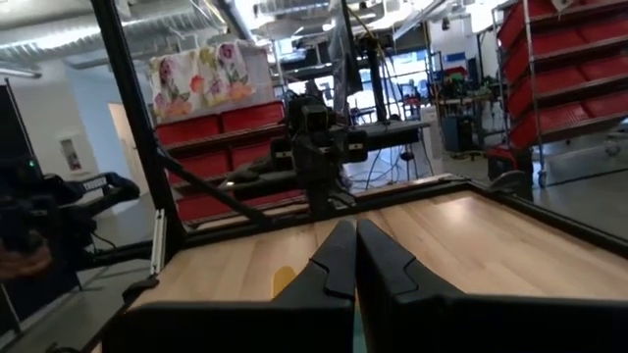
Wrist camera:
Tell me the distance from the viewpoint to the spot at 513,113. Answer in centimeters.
317.9 cm.
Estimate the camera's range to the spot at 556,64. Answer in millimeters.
2914 mm.
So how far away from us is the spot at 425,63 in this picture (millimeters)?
4988 mm.
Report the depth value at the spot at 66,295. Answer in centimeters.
242.6 cm.
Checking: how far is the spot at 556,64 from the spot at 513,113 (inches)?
20.9 in.
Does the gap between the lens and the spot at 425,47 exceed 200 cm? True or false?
True.
